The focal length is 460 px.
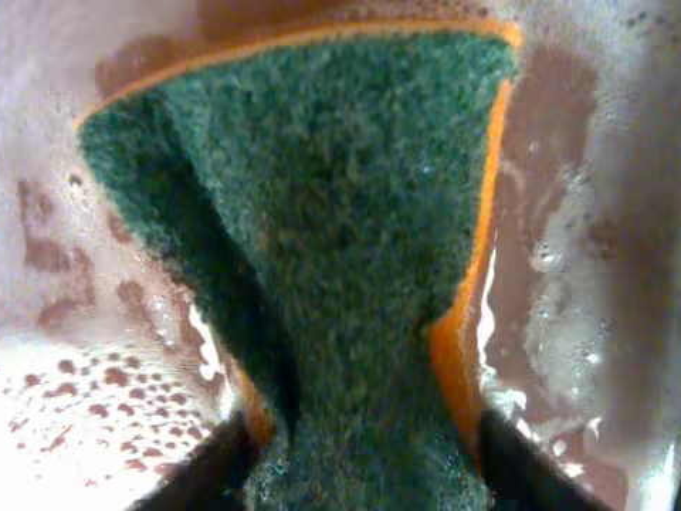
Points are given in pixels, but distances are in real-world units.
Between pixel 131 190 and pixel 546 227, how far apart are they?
0.067 m

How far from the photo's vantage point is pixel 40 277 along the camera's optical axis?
0.278ft

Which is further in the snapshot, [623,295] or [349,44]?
[623,295]

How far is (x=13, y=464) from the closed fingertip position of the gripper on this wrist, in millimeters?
77

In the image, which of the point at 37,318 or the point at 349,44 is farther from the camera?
the point at 37,318

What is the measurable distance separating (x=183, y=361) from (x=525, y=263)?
65 mm

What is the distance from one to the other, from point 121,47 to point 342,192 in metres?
0.040

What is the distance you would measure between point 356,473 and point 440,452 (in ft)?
0.044

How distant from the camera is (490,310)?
7.9 cm

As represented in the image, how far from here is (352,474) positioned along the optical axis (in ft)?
0.230

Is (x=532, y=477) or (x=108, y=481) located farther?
(x=108, y=481)

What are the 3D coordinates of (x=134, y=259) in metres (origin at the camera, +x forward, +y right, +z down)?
(0.081, -0.035, 0.001)

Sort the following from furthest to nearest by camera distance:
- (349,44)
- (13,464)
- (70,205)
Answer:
(13,464)
(70,205)
(349,44)

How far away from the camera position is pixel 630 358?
0.085 meters

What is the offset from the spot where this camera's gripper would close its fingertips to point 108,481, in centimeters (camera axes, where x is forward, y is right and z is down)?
(1.0, -5.7, 1.6)

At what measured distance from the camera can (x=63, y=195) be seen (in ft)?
0.257

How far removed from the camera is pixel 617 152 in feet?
0.237

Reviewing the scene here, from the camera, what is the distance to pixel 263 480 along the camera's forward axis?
0.072 m

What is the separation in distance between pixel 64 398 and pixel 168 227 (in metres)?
0.049

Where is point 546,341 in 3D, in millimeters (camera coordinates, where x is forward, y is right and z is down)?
(81, 37, 16)

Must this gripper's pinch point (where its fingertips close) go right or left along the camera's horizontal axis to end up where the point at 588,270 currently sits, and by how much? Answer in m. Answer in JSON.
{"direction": "right", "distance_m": 0.039}

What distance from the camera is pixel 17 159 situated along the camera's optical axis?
0.253 feet

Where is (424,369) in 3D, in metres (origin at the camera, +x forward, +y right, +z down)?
(0.069, 0.013, 0.017)

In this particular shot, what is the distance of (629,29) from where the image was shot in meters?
0.065

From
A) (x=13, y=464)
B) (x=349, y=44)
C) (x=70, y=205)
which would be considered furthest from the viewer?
(x=13, y=464)

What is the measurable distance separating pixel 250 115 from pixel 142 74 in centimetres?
2.1
